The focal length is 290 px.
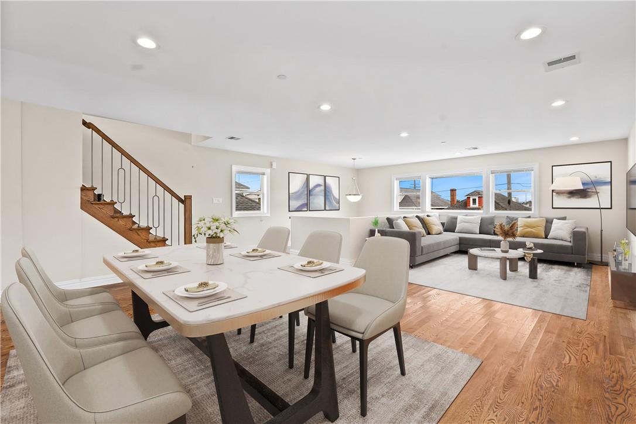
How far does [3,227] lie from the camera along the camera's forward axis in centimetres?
352

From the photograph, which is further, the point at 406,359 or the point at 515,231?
the point at 515,231

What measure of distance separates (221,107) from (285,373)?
3.08 metres

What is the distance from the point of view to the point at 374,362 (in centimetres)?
217

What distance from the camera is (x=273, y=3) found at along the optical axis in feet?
5.80

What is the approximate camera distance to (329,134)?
5.05 m

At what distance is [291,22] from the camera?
6.42ft

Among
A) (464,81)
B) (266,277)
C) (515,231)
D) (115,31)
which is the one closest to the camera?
(266,277)

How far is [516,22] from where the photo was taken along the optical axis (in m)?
1.93

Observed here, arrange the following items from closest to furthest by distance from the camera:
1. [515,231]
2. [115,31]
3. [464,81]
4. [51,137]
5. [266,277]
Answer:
[266,277]
[115,31]
[464,81]
[51,137]
[515,231]

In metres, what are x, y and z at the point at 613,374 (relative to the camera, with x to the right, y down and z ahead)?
(2.03, 1.12, 2.02)

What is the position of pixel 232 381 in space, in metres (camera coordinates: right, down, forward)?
(-0.36, 0.72, 1.25)

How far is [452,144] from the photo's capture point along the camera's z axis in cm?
578

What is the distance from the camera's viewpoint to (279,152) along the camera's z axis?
21.8 feet

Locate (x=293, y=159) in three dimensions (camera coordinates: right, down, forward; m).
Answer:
(-0.65, -1.37, 7.70)

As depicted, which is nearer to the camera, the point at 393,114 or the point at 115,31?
the point at 115,31

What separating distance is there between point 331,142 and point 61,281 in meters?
4.64

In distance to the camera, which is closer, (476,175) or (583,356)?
(583,356)

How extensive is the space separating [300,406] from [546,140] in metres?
6.33

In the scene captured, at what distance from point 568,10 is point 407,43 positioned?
95cm

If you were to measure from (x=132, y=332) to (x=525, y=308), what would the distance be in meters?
3.74

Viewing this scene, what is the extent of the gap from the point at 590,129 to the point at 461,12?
4.46 meters

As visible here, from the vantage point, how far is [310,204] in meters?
8.27
